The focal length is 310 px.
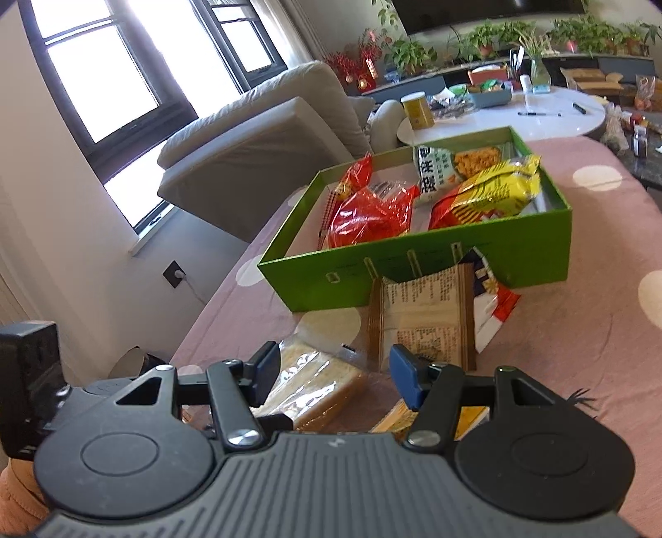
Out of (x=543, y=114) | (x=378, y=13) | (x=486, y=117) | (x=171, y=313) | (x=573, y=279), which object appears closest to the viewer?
(x=573, y=279)

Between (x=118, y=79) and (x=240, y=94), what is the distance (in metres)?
0.882

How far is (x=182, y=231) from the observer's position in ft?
3.849

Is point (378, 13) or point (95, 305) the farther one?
point (378, 13)

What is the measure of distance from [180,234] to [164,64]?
3.035ft

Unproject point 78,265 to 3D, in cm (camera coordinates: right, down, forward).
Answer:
(-85.6, -3.3, 76.6)

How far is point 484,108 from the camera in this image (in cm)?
85.6

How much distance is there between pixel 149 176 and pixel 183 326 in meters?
0.680

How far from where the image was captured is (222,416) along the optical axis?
0.062 metres

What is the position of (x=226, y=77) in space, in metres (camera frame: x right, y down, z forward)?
(-0.694, -1.266, 1.582)

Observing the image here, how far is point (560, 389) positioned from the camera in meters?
0.147

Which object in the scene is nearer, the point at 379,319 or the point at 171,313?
the point at 379,319

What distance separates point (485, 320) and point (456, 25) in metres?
2.574

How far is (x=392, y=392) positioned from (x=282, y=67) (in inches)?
98.43

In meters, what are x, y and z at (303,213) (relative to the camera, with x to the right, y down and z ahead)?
(-0.038, -0.075, 0.367)

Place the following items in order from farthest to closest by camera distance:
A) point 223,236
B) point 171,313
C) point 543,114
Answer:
point 223,236 > point 171,313 > point 543,114

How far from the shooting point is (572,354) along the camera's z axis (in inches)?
6.20

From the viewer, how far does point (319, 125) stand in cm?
60.5

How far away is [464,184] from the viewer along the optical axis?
259 millimetres

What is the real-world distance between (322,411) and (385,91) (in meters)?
2.419

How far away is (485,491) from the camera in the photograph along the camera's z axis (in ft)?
0.121

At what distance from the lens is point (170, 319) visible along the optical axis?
1.087m
